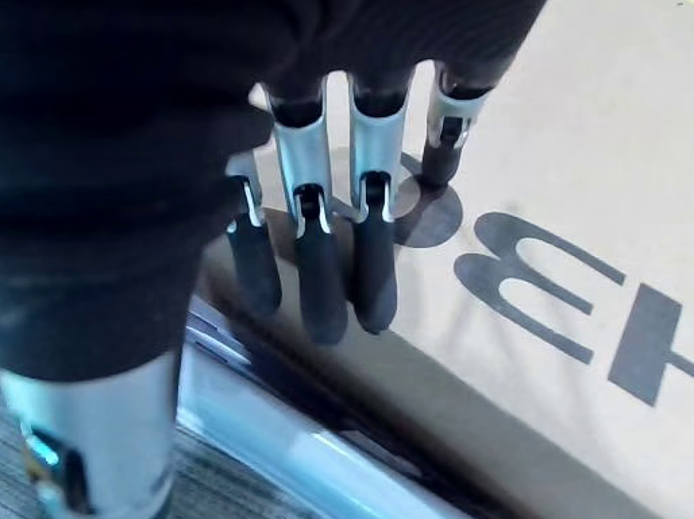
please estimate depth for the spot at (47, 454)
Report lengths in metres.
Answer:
0.062 m
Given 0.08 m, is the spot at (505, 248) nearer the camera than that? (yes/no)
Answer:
No
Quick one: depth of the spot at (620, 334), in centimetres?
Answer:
15.6 cm
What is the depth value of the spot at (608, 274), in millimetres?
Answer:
166 mm
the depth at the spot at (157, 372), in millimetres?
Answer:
69 mm
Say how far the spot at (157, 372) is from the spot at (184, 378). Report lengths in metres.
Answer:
0.053 m
